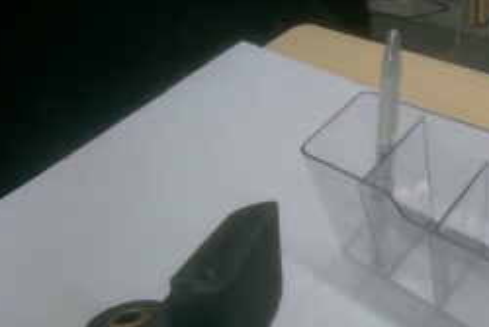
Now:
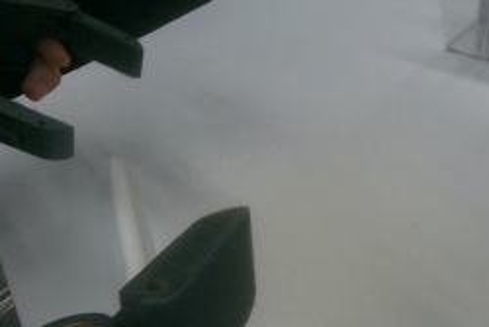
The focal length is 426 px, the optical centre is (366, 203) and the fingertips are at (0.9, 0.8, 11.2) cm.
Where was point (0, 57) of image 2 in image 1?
out of view
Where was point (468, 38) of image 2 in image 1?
[363, 245]
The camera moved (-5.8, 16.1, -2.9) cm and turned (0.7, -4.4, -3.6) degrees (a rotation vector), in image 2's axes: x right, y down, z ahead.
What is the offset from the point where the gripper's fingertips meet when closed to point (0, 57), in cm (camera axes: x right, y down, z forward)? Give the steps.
In image 1: out of view, so can't triangulate
Estimated depth ≈ 23.4 cm
Right of the camera ≈ -20.3 cm
Down from the camera ≈ -8.1 cm
From the fingertips = (right, down, depth) − fingertips = (-20.3, -8.1, 23.4) − (0.9, 0.8, 11.2) = (-21.2, -8.9, 12.2) cm
Is that point where the fingertips would close? no
